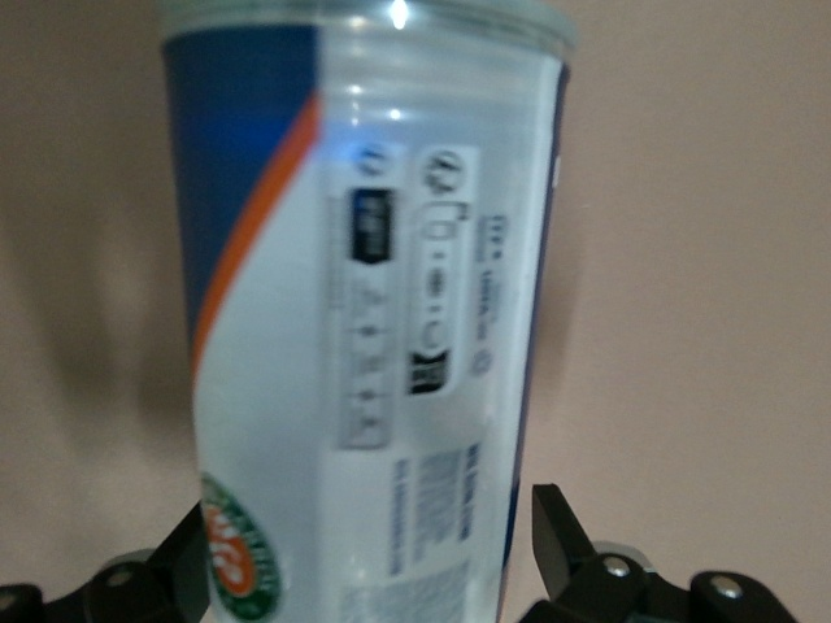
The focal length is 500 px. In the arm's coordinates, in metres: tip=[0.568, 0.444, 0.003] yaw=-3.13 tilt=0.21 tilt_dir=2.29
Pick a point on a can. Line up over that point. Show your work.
Can: at (365, 146)
Spot straight below the gripper: (383, 484)
Offset right in the image ≈ -0.005 m
Offset up in the image ≈ 0.106 m
Image right, in the arm's axes = (cos(yaw), sin(yaw)) = (cos(-3.13), sin(-3.13)) = (-1.000, -0.012)
Image up, in the arm's axes = (-sin(yaw), cos(yaw)) = (0.012, -1.000)
Move = offset right × image right + offset up × image up = -0.005 × (-1.000, -0.012) + 0.106 × (0.012, -1.000) = (0.006, -0.106) m
Target = tip + move = (0.568, 0.444) + (0.006, -0.106) = (0.574, 0.338) m
Length of the move = √(0.006² + (-0.106)²) = 0.106 m
Lined up to begin with (within 0.02 m)? 0.106 ≥ 0.02, so no
